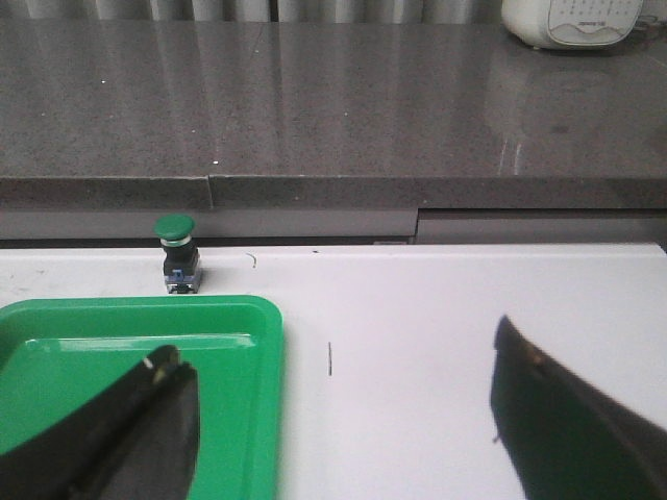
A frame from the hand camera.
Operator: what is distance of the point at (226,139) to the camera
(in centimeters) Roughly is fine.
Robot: About 60 centimeters.
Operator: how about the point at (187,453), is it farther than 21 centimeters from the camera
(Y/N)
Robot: N
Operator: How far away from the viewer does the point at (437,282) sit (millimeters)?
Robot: About 541 millimeters.
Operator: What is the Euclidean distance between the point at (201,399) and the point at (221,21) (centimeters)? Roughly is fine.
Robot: Somewhere around 83 centimeters.
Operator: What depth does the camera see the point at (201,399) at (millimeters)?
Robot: Roughly 419 millimeters from the viewpoint.
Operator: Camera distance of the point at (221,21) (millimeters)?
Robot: Somewhere near 1021 millimeters.
